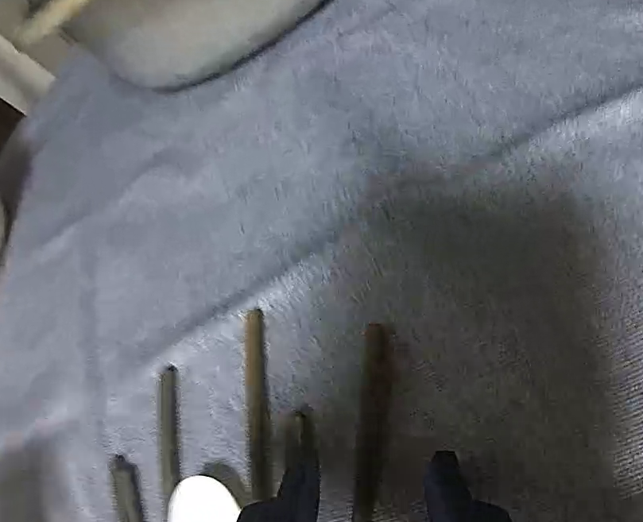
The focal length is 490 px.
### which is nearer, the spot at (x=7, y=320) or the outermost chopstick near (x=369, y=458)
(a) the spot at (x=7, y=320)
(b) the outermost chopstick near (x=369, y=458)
b

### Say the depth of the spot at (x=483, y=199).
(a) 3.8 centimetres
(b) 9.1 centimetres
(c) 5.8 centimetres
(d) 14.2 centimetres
d

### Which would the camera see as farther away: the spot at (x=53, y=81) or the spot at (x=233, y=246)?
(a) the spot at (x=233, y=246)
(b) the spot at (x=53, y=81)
b

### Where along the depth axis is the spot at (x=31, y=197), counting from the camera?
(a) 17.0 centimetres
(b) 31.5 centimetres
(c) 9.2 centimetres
b

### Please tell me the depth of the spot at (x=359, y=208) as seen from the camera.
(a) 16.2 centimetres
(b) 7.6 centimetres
a

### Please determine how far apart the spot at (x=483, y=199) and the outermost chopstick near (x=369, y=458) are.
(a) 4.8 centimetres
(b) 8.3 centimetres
b

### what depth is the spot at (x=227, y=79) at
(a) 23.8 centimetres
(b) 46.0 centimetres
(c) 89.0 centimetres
a

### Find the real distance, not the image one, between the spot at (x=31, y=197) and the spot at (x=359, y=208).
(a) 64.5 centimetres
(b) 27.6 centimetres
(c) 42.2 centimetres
b

